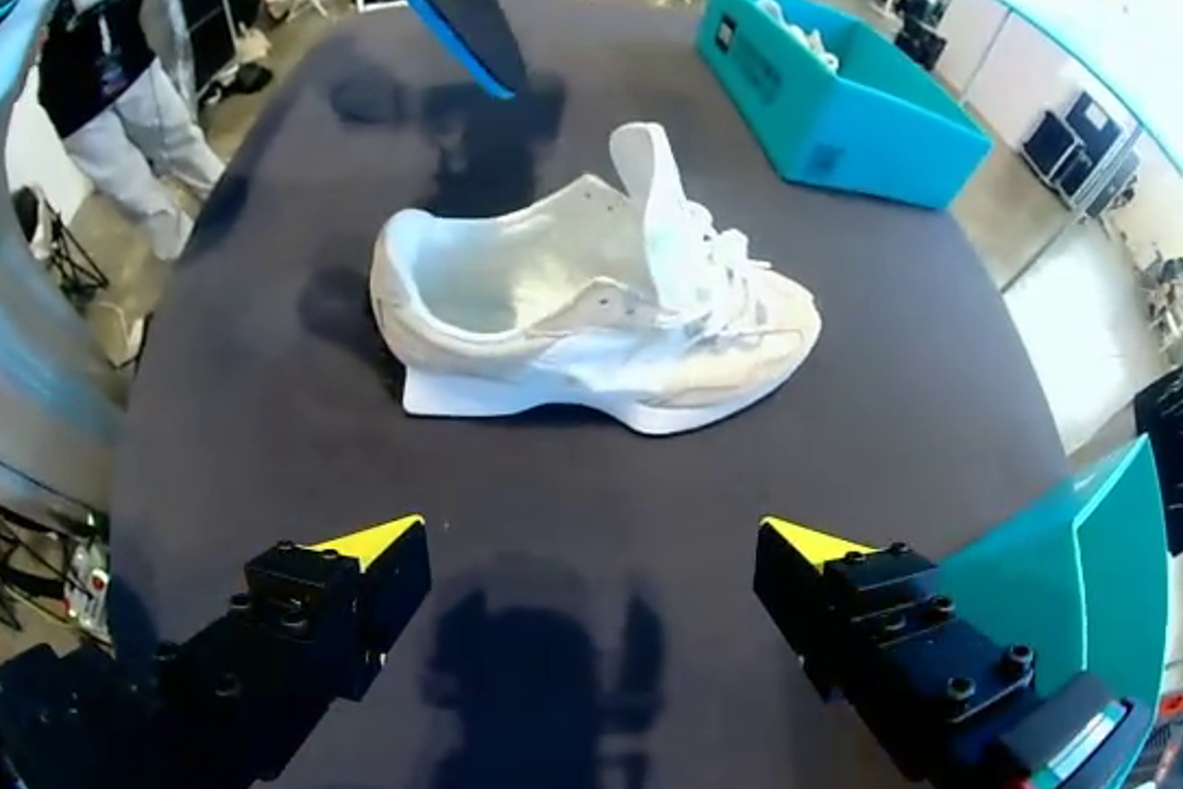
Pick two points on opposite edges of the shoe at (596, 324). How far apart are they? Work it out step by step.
True size ~ 15.1 cm
Edge pixels: (548, 197), (638, 431)
Apparent size = sqrt((638 - 548)**2 + (431 - 197)**2) = 251 px
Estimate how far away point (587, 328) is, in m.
0.214
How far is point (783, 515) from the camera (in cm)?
27.5
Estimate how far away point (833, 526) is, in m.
0.274
